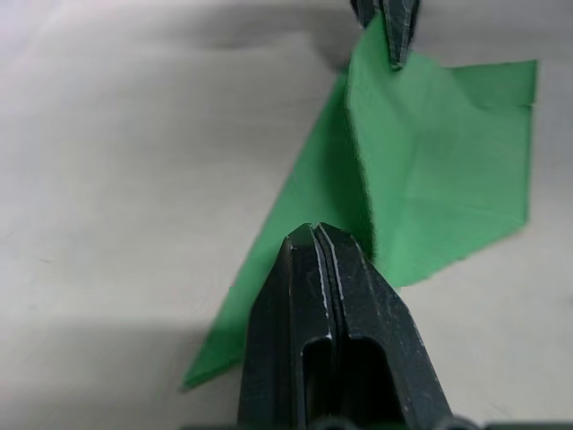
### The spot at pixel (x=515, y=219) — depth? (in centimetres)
around 10.1 cm

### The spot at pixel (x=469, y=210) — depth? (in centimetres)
around 10.5 cm

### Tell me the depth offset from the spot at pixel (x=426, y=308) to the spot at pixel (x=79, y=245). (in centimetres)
around 2.3 cm

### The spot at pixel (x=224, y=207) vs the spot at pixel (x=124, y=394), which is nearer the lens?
the spot at pixel (x=124, y=394)

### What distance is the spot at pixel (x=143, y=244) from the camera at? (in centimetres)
around 10.9 cm

